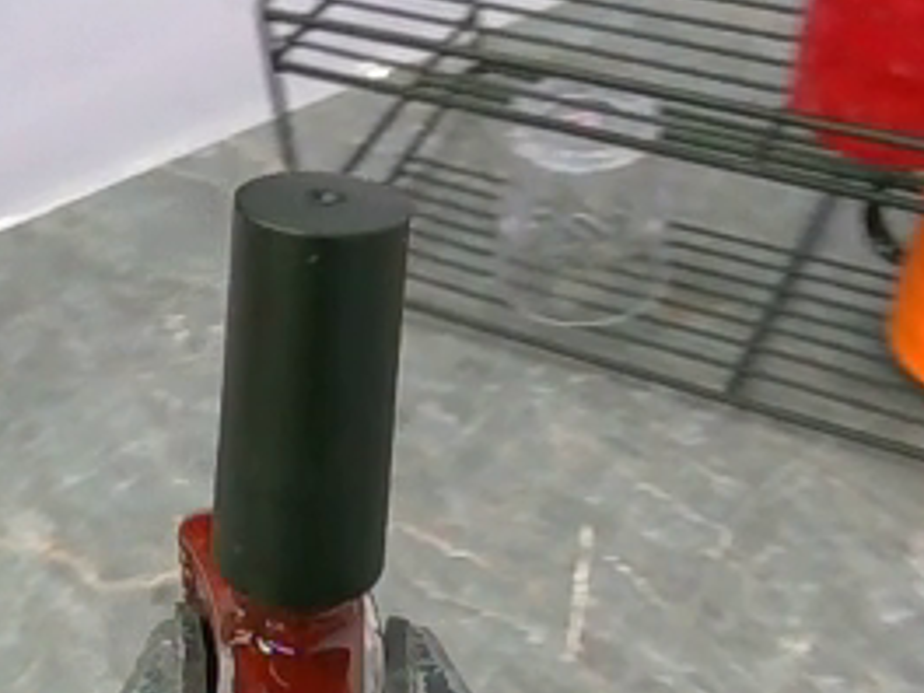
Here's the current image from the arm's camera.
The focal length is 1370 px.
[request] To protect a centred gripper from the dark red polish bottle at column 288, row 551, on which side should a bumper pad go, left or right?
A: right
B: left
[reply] B
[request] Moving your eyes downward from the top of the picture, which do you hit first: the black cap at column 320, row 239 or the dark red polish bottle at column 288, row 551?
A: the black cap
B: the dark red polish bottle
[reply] A
